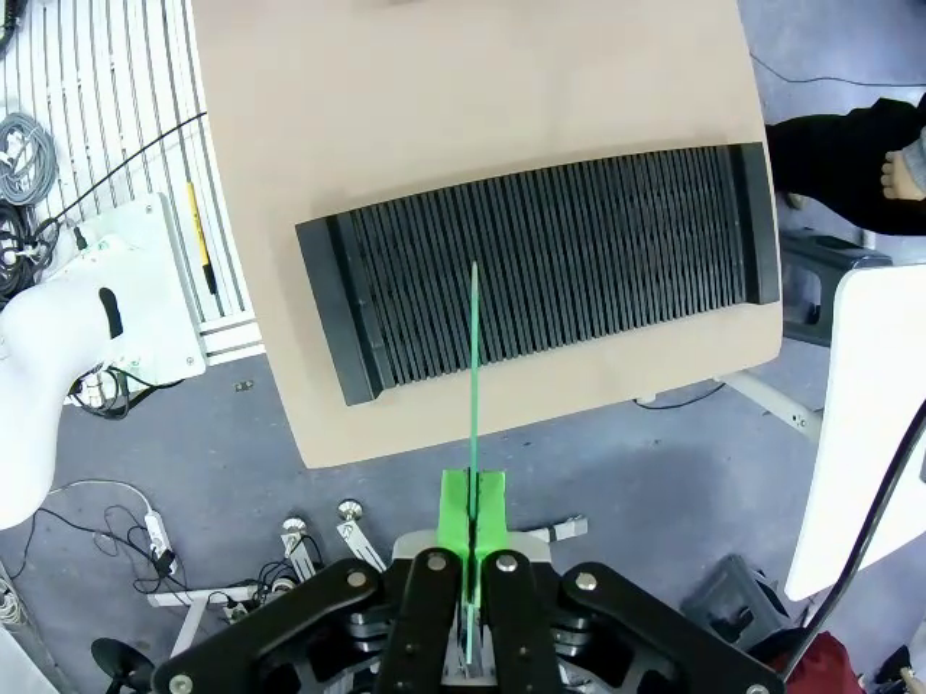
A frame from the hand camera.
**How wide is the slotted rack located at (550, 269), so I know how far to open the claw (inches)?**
roughly 7.0 inches

